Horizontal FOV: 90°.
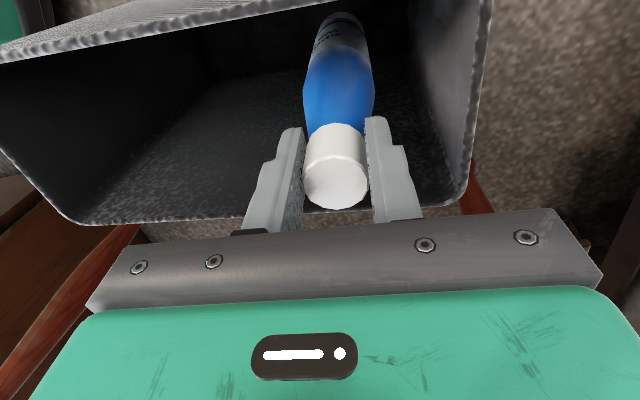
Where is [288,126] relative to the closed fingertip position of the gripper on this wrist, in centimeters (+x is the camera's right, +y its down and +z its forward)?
(-3.8, -3.9, 13.9)

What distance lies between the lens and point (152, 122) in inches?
12.97

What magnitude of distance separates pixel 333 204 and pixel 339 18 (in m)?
0.215

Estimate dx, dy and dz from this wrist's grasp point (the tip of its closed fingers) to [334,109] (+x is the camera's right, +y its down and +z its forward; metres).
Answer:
(-0.001, -0.015, -0.001)

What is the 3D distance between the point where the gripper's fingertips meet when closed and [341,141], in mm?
25

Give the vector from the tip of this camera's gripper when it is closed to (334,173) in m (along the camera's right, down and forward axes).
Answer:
(-0.002, 0.019, -0.028)

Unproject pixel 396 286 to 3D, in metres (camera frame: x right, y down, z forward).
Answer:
(0.015, 0.017, 0.064)

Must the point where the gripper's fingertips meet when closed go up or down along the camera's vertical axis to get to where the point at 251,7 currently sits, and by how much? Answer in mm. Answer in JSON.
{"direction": "up", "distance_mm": 49}

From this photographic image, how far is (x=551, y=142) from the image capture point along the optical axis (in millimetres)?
462

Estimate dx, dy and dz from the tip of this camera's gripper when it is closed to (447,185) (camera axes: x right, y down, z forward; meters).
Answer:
(0.069, 0.022, 0.032)

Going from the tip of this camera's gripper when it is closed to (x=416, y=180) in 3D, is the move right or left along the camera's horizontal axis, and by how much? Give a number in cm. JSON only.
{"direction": "right", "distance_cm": 5.4}

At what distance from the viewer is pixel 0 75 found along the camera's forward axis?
0.653 ft

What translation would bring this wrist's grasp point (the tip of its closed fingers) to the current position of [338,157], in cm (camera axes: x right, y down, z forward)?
(0.0, 1.3, -3.3)

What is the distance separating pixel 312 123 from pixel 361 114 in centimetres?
2.6

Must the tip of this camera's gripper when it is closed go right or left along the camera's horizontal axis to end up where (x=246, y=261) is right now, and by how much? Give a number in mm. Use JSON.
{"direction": "left", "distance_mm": 26}

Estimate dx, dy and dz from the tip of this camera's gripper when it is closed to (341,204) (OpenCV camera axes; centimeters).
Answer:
(0.2, 3.3, -1.7)

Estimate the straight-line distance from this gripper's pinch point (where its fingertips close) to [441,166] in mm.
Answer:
86

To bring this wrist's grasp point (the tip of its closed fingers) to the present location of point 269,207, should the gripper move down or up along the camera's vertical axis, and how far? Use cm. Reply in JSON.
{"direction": "down", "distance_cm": 3.3}

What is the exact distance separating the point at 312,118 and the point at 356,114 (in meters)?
0.023

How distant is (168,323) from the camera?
67 millimetres
